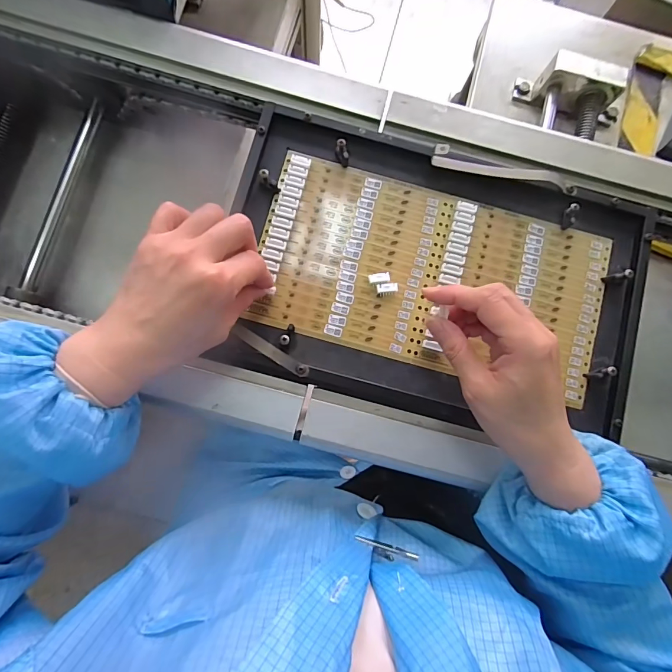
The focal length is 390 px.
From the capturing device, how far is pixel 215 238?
25.8 centimetres

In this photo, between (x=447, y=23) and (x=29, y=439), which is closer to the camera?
(x=29, y=439)

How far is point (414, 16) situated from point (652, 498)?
4.893ft

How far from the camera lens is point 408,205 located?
13.99 inches

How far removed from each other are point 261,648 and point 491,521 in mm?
188

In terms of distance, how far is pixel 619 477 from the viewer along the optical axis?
26.0cm

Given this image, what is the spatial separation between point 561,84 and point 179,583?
615mm

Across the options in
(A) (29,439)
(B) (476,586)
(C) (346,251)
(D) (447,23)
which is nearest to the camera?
(A) (29,439)

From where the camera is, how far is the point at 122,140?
45.9 cm

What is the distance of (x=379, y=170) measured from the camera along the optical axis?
360 millimetres

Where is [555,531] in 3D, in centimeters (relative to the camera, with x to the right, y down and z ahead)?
(14.0, 12.5, 24.9)

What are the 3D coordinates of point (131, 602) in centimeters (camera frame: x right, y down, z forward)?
(-11.3, 14.8, 21.6)

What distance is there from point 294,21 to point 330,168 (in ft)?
1.183

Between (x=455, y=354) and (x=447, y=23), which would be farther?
(x=447, y=23)

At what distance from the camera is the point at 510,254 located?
354 mm

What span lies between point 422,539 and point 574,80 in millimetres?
536

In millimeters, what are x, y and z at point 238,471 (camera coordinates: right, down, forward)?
(-126, 174, 501)

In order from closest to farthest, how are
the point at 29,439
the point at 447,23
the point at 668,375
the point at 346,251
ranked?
the point at 29,439 < the point at 346,251 < the point at 668,375 < the point at 447,23

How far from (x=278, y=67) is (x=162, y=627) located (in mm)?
442

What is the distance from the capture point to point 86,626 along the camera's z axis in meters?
0.189

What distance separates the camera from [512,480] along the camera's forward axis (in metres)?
0.300

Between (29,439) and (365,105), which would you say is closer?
(29,439)

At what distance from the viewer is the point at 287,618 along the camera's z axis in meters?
0.205
